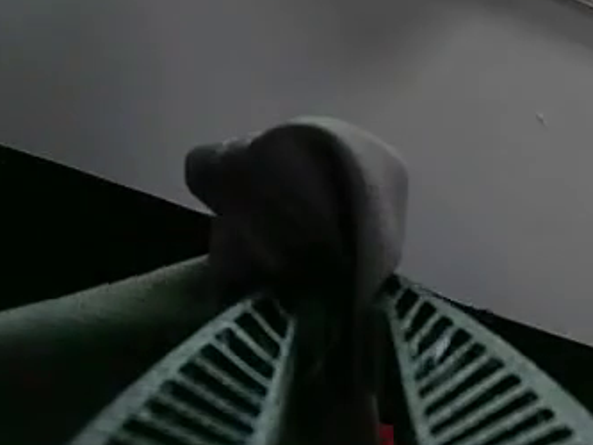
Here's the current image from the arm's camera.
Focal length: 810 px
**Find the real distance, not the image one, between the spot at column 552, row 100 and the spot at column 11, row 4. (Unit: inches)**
11.3

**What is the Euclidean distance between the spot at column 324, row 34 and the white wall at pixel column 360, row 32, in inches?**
0.7

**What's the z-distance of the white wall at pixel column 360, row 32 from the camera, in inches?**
15.9

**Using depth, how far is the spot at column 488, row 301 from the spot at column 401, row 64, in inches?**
7.4

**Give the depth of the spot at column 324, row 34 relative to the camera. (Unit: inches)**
16.1

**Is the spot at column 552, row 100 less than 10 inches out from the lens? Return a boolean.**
false

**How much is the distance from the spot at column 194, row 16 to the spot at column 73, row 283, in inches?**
6.5

